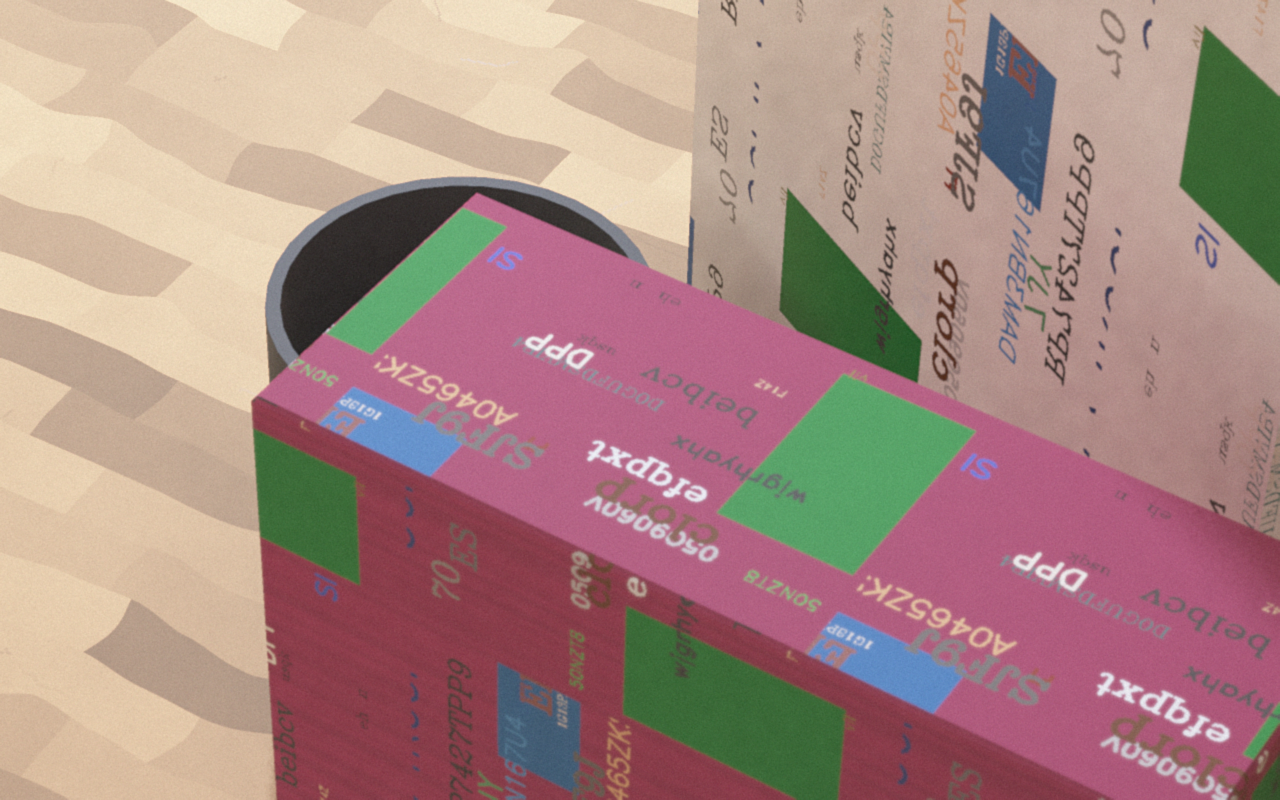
**what depth is pixel [586, 762] at
Tell me briefly.**
Roughly 561 mm from the viewpoint.

**How far is pixel [328, 769] from me, looking through this camera? Answer in a sentence.**
It's roughly 602 mm from the lens.

**How far is pixel [1145, 469] from me, looking through this camera? Answer in a sentence.**
I'd estimate 636 mm.

**whether pixel [259, 783] is farther from the viewer than pixel [809, 670]
True or false?**
true

